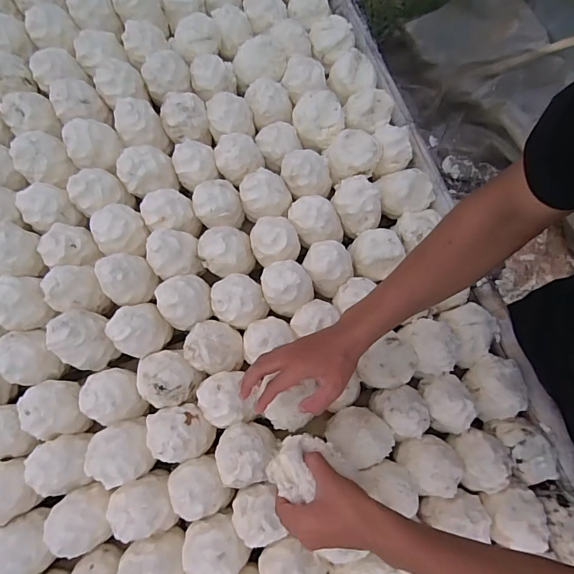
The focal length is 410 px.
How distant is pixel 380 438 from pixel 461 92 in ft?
3.962

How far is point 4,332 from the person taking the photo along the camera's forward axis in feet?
2.072

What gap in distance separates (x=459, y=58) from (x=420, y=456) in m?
1.264

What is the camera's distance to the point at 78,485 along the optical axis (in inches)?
23.79

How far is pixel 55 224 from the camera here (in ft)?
2.119

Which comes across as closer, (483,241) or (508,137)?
(483,241)

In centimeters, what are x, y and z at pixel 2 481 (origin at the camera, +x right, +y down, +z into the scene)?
(-38.5, 26.4, 56.1)

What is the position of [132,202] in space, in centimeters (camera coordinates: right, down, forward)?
(-26.5, -14.4, 71.0)

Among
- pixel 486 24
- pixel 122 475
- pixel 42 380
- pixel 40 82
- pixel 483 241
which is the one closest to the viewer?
pixel 483 241

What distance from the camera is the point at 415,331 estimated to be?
650mm

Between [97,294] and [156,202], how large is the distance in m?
0.170

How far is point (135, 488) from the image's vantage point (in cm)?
58.1

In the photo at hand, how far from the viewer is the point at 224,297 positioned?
63.2 centimetres

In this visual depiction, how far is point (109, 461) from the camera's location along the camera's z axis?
1.813 feet

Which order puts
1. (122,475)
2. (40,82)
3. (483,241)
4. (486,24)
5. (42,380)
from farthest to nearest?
1. (486,24)
2. (40,82)
3. (42,380)
4. (122,475)
5. (483,241)

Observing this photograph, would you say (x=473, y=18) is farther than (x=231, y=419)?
Yes

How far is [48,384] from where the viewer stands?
606 mm

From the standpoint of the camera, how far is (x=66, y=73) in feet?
2.298

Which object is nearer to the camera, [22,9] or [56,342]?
[56,342]

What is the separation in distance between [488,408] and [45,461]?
0.653 m

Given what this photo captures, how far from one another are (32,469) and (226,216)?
0.454m

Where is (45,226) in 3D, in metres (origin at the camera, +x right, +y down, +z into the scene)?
(-0.385, -0.096, 0.663)

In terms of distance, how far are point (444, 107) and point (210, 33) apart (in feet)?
3.011
